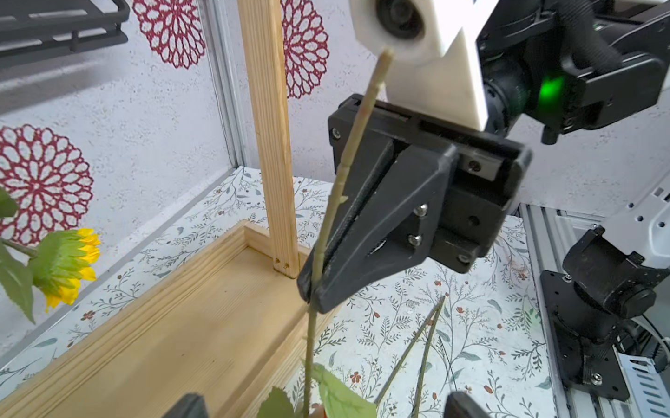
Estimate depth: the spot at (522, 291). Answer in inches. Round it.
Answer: 20 inches
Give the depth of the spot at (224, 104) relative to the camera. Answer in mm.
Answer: 816 millimetres
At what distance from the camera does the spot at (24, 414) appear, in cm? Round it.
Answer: 33 centimetres
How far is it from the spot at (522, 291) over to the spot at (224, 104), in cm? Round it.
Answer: 77 centimetres
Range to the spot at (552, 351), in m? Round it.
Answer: 0.42 metres
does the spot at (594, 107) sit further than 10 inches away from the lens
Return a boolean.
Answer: false
